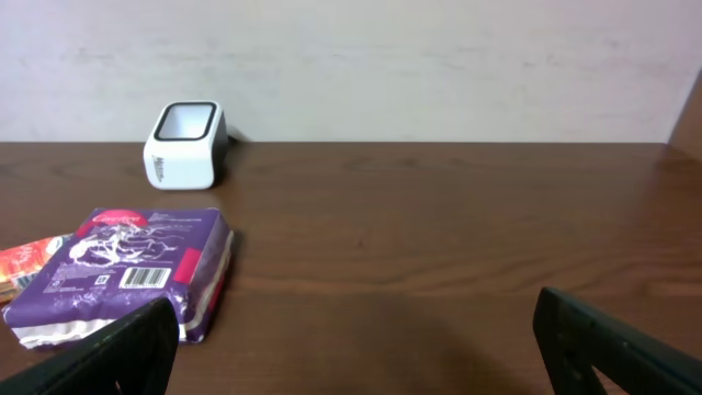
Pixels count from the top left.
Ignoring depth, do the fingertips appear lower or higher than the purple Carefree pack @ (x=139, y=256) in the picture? Lower.
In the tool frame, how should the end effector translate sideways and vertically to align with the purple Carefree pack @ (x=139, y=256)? Left 6 in and down 3 in.
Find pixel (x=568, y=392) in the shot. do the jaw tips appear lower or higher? Higher.
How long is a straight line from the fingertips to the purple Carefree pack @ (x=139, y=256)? 9 in.
